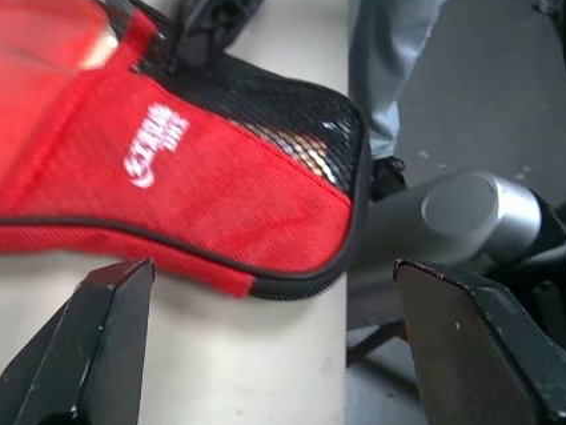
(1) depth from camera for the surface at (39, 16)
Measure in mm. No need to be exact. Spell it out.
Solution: Two hundred twenty-five millimetres
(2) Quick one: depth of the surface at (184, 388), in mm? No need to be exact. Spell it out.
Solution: One hundred seventy-four millimetres
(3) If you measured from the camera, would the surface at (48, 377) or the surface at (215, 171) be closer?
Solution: The surface at (48, 377)
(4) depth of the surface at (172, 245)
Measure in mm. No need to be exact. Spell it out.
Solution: One hundred eighty millimetres
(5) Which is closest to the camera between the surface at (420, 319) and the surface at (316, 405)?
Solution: The surface at (420, 319)
